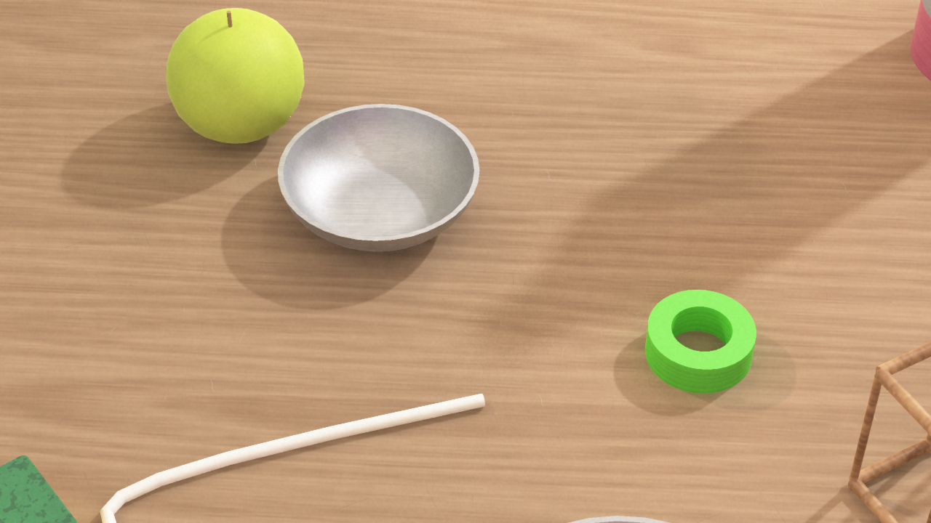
Q: how far away is the bowl at x=378, y=176 from the camera in this shot
1) 1084mm
2) 2089mm
A: 1
Q: So how far away from us is the spot at x=289, y=335 in this picture?
1) 660mm
2) 1003mm
3) 434mm
4) 1523mm
A: 2
Q: How far from the camera would you say the spot at x=69, y=295 is?
1) 1022mm
2) 2585mm
3) 1626mm
A: 1
Q: Length of the straight line joining the spot at x=69, y=295 and the bowl at x=378, y=176?
1) 41mm
2) 188mm
3) 405mm
4) 87mm
A: 2
Q: I'd like the distance from the camera to the spot at x=134, y=489.
1) 922mm
2) 521mm
A: 1
